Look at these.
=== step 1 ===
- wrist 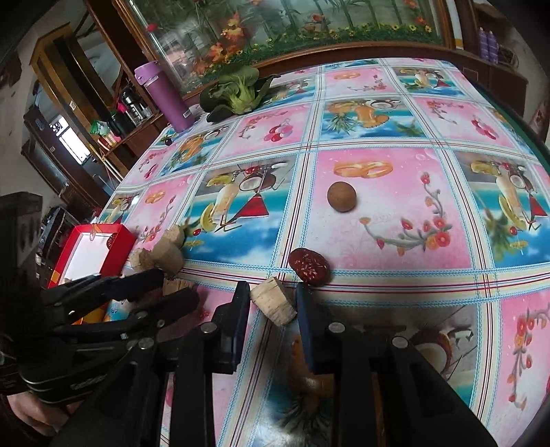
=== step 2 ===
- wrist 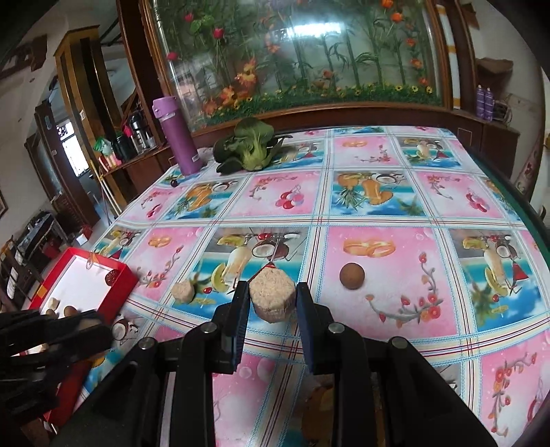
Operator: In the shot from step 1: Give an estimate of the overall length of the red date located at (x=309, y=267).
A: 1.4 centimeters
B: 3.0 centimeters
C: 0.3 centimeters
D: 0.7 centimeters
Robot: B
